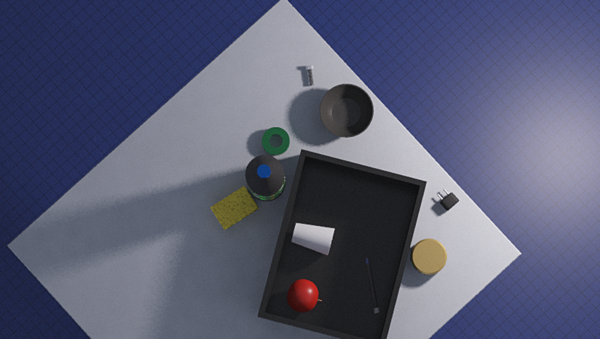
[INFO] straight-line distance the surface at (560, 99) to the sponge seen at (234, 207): 1.28 meters
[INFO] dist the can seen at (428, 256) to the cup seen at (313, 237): 0.27 meters
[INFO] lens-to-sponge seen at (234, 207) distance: 4.87 meters
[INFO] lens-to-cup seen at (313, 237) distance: 4.84 meters
